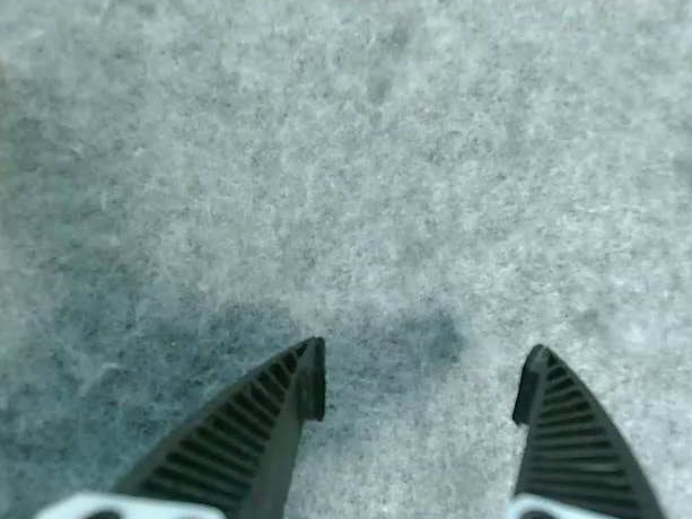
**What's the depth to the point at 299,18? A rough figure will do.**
~6 inches

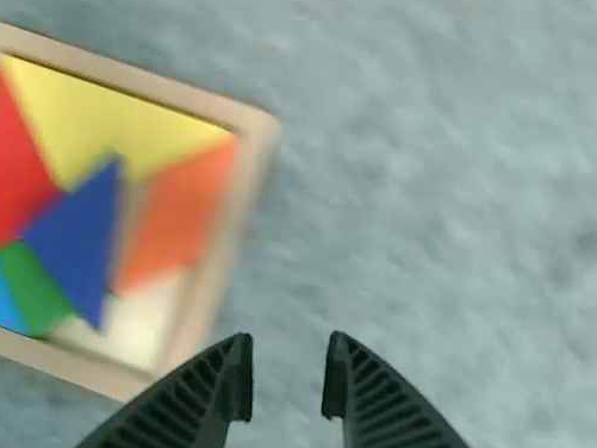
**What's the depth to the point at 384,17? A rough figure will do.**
~9 inches

